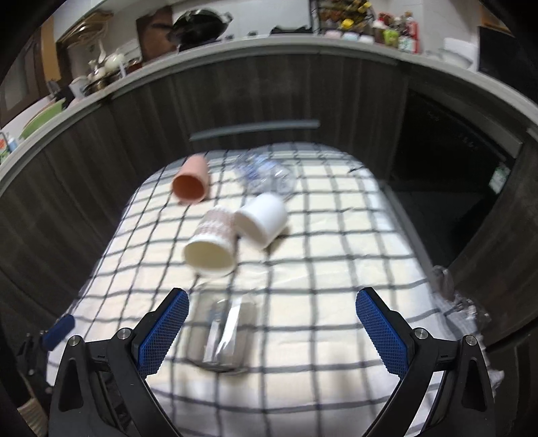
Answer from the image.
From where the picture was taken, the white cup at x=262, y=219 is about 0.279 metres away.
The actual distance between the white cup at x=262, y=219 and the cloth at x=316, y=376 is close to 0.213 metres.
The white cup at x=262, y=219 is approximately 0.083 metres in width.
